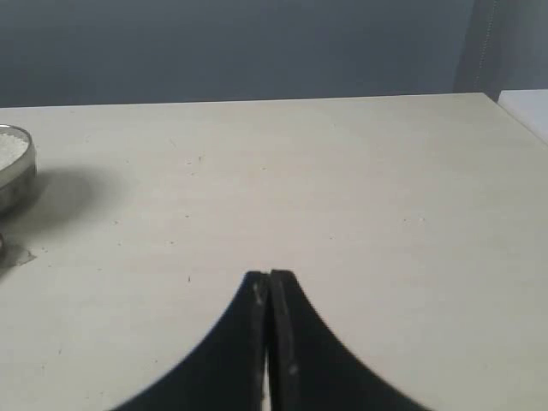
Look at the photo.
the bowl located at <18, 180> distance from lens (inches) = 16.1
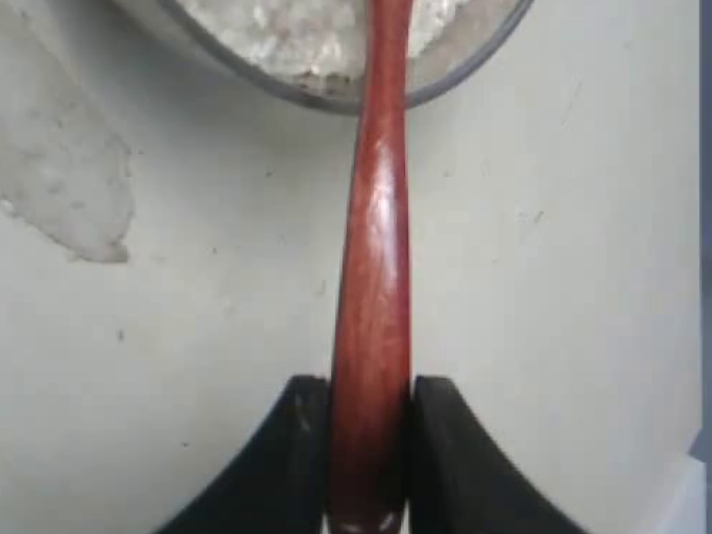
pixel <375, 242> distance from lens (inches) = 4.4
